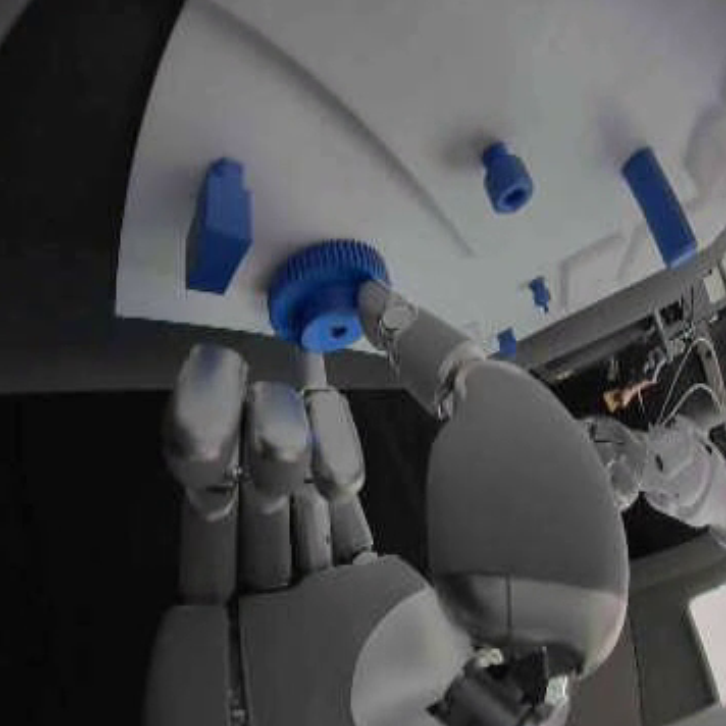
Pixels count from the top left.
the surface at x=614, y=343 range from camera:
107.3 centimetres
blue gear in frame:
Yes
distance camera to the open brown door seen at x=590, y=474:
Open brown door not found
